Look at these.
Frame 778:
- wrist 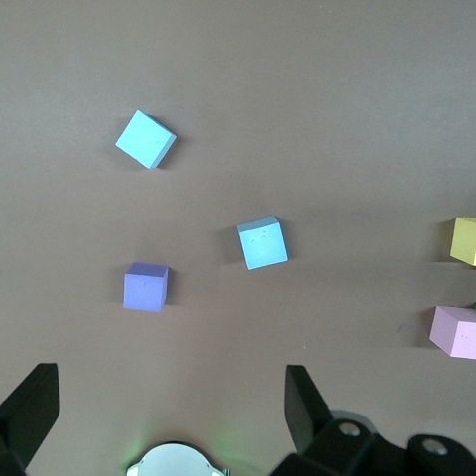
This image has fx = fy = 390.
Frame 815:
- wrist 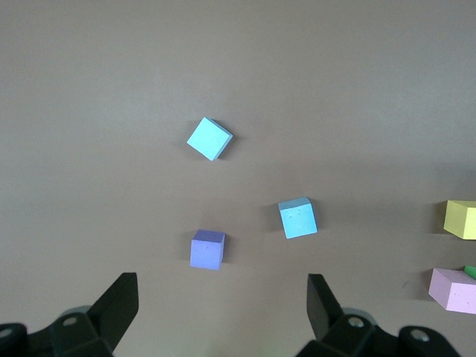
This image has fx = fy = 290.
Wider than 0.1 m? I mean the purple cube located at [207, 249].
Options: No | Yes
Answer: No
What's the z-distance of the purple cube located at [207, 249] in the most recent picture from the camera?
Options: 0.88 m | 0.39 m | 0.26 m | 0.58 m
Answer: 0.58 m
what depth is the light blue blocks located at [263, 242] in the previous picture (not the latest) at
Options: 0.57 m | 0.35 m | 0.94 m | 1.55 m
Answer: 0.57 m
